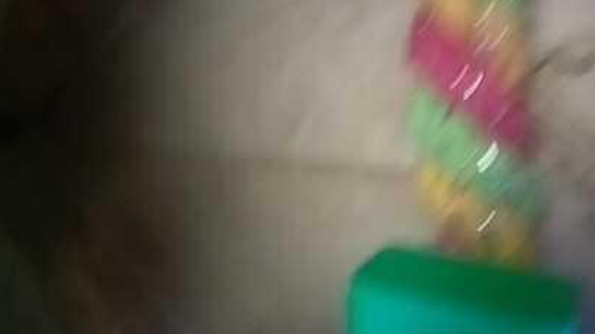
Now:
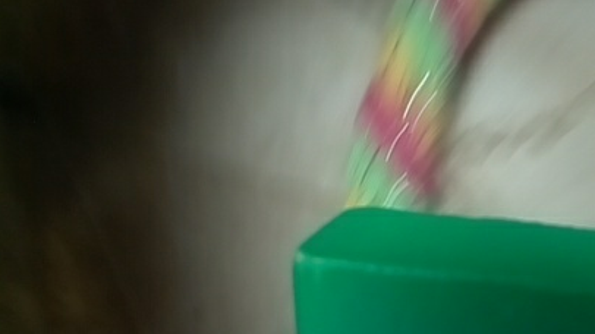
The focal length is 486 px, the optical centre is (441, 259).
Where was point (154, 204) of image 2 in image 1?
[182, 218]
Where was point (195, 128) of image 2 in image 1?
[206, 118]
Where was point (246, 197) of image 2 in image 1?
[287, 191]
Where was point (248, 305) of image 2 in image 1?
[316, 317]
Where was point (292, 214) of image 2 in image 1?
[345, 203]
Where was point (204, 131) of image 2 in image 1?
[217, 119]
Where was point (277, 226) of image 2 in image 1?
[331, 220]
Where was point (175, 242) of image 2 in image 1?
[216, 258]
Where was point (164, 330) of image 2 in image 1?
out of view
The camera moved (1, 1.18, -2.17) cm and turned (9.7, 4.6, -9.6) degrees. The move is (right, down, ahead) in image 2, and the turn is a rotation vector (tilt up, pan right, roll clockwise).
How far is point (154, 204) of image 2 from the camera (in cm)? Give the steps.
In image 1: (182, 218)
Lens distortion: too large to triangulate
Depth ≈ 11.5 cm
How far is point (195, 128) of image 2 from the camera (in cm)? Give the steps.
In image 1: (206, 118)
Lens distortion: too large to triangulate
Depth ≈ 11.3 cm
